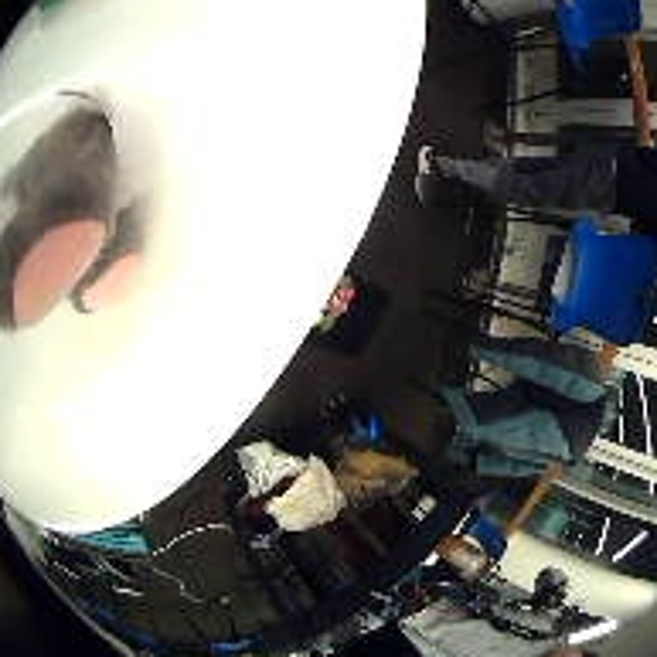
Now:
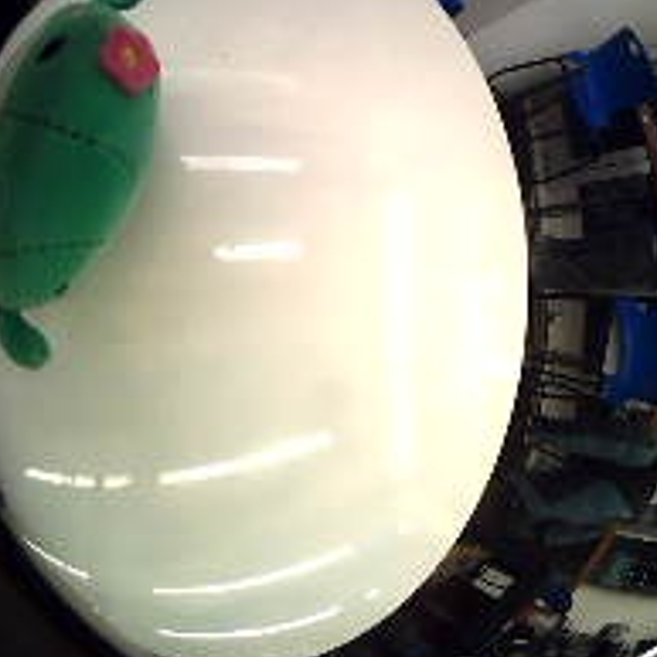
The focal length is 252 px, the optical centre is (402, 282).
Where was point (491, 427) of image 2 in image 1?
[346, 166]
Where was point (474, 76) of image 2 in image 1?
out of view
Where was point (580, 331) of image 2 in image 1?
[537, 268]
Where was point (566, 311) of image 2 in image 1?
[527, 248]
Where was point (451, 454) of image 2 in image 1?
[268, 155]
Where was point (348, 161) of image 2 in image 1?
out of view
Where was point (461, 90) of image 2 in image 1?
out of view
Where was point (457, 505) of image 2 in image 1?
[286, 269]
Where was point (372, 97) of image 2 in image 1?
out of view
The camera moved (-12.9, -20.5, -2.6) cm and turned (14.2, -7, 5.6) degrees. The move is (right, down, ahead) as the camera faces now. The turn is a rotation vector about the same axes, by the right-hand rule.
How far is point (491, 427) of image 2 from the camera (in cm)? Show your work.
Match in image 1: (346, 166)
Lens distortion: too large to triangulate
Depth ≈ 25.1 cm
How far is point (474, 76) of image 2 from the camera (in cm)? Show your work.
Match in image 1: out of view, so can't triangulate
Depth ≈ 24.5 cm
